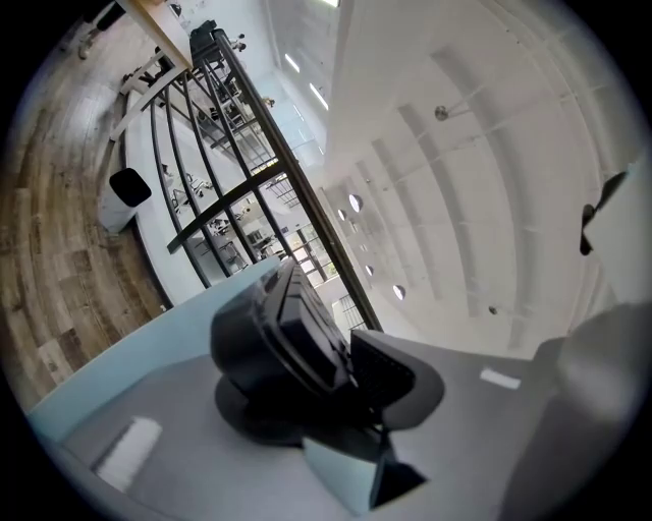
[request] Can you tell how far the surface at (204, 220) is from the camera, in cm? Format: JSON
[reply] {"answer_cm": 64.1}
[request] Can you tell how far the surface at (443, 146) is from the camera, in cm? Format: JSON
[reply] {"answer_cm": 189.7}
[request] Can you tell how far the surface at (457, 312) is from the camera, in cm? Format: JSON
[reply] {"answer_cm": 345.6}
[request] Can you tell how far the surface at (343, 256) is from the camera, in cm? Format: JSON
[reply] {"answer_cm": 70.7}
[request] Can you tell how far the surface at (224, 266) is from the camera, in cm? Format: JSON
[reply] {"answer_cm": 69.4}
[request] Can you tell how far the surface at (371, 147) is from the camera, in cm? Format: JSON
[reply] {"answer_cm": 362.3}
